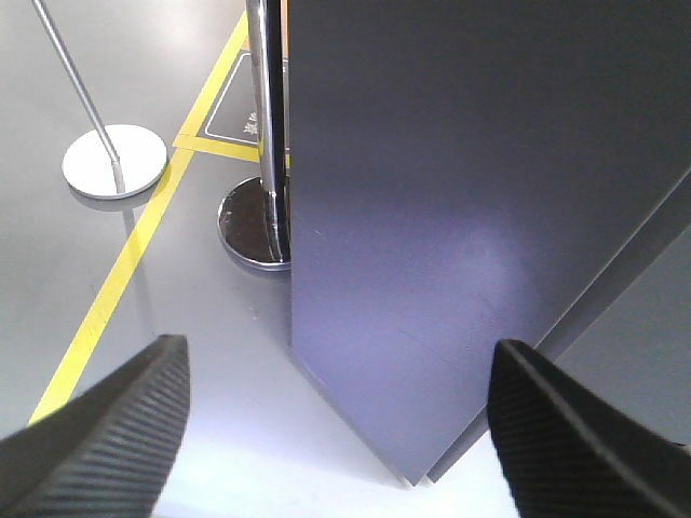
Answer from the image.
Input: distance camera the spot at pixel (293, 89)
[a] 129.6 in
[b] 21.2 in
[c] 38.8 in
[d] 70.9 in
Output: b
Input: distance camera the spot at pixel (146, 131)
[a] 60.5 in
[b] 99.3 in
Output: a
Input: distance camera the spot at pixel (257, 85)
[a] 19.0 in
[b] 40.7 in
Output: b
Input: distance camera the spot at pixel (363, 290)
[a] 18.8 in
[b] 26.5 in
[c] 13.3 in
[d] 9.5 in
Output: b
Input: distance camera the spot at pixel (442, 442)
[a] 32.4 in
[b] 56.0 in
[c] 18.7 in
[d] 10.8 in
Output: a
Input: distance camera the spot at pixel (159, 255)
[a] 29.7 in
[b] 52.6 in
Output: b
